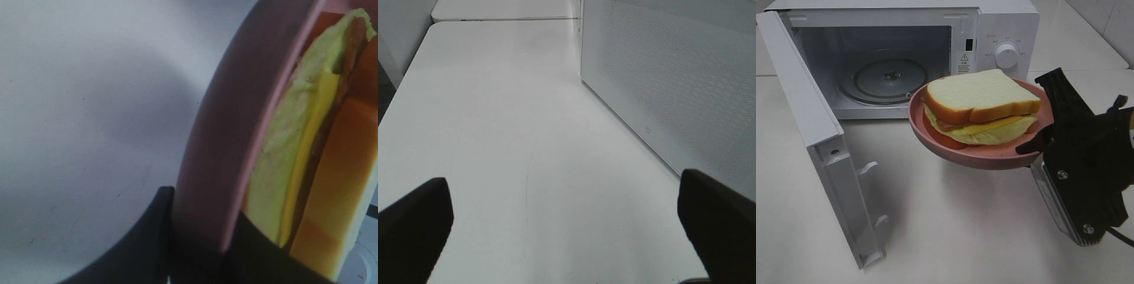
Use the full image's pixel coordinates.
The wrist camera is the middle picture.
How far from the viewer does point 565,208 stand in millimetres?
390

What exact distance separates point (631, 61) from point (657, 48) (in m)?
0.055

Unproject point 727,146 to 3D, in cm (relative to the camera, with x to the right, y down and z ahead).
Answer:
(17.5, 1.9, 31.8)

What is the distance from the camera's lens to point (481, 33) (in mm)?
676

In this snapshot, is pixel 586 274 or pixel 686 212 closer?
pixel 686 212

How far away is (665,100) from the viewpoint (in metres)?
0.375

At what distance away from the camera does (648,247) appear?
356 millimetres

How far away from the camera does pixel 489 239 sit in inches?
14.34

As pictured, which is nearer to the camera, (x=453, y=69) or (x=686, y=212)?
(x=686, y=212)

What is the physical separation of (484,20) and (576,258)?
0.592 meters

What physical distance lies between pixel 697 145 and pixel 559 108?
0.240 meters

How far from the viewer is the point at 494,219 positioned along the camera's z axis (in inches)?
15.00

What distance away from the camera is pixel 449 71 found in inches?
23.00

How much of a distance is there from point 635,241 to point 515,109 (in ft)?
0.946

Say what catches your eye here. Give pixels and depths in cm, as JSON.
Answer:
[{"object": "microwave", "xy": [673, 77], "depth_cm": 34.7}]

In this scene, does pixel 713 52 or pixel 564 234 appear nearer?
pixel 713 52

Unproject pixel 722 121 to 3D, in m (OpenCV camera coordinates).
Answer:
(0.166, -0.009, 0.310)

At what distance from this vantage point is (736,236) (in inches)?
3.40
